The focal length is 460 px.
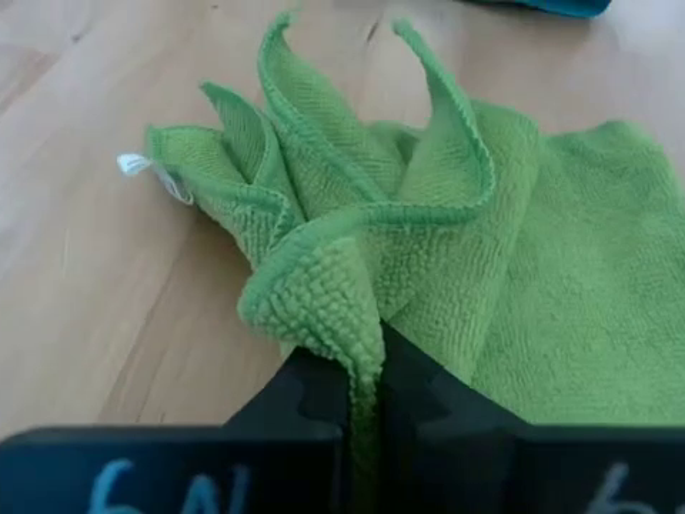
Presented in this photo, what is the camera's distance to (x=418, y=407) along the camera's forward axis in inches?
2.50

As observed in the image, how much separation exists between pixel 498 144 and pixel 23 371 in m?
0.168

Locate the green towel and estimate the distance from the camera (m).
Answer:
[481, 271], 0.137 m

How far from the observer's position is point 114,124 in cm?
19.0

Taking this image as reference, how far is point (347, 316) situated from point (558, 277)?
10.0 centimetres

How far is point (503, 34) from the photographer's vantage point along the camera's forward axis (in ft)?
0.915

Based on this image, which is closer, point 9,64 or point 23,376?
point 23,376

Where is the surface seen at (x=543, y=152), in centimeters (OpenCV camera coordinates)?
(8.1, -4.3, 19.3)

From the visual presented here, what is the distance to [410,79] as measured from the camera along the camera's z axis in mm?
237

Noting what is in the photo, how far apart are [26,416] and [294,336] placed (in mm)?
85

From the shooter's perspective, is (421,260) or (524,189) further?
(524,189)

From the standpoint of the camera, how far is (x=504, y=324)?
14.4 cm

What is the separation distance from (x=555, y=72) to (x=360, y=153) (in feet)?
0.560

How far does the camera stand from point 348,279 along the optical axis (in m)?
0.090

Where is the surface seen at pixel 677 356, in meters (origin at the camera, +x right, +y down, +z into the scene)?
(0.101, 0.030, 0.146)

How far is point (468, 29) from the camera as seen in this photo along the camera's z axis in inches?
10.91

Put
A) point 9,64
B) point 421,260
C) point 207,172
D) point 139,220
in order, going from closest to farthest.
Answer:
point 421,260
point 207,172
point 139,220
point 9,64

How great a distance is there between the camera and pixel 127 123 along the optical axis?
0.191 meters
